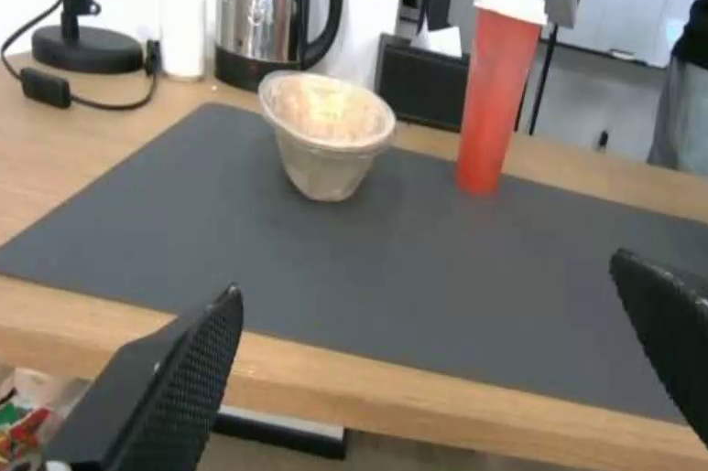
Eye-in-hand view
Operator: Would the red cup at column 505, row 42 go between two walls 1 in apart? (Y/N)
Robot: N
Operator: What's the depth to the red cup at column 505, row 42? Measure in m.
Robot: It's 0.513 m away.
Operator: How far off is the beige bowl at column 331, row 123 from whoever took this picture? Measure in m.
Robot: 0.581 m or so.
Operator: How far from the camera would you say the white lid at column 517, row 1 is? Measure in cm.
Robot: About 50.5 cm.
